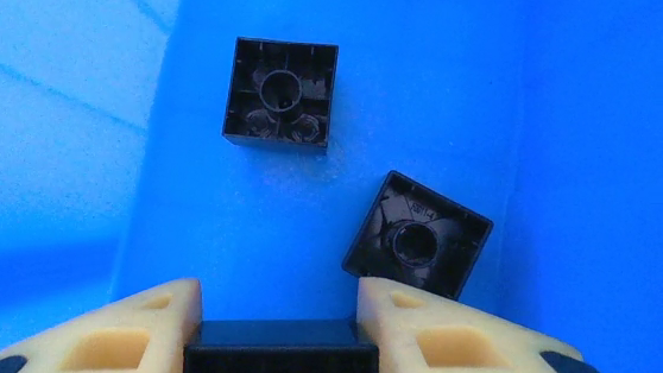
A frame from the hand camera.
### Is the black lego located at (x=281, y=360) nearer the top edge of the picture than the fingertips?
No.

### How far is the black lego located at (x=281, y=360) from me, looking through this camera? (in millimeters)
Approximately 73 millimeters.

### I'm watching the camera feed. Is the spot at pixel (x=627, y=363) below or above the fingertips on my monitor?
Below.

